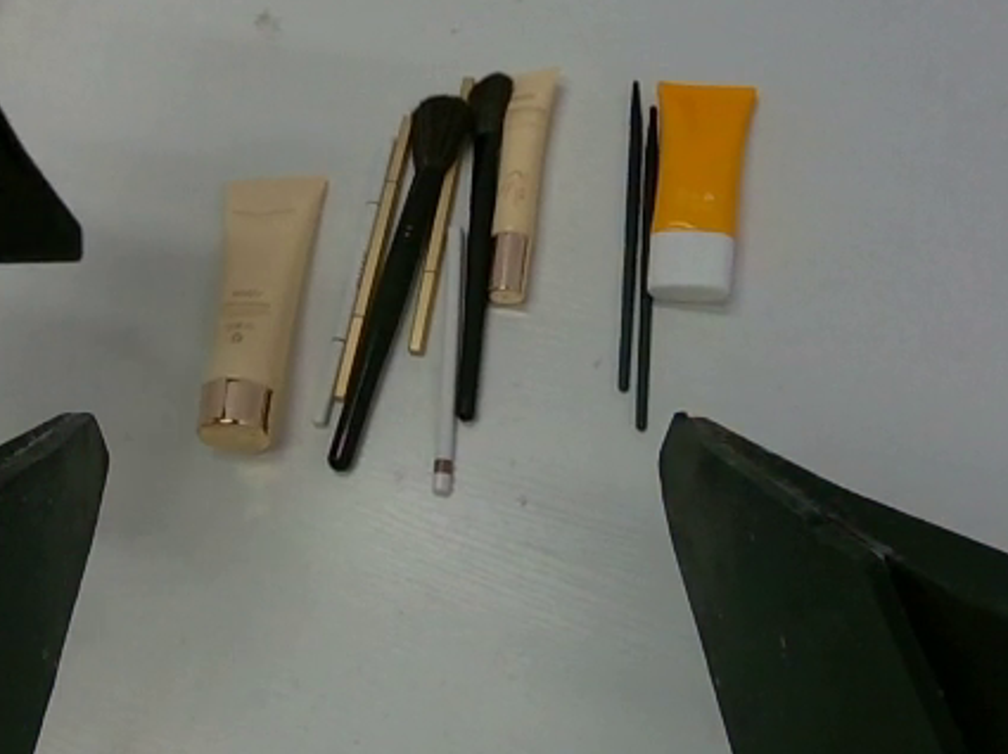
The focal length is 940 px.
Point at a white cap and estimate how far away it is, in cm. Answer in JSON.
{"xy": [686, 262], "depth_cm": 39.7}
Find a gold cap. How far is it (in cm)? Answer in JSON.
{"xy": [233, 404], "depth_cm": 39.1}
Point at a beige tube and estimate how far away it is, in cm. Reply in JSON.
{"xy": [271, 212], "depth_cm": 45.7}
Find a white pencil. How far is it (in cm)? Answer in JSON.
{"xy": [449, 337], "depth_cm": 41.7}
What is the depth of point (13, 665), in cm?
11.5
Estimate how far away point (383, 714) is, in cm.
35.8
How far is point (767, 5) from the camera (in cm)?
46.5
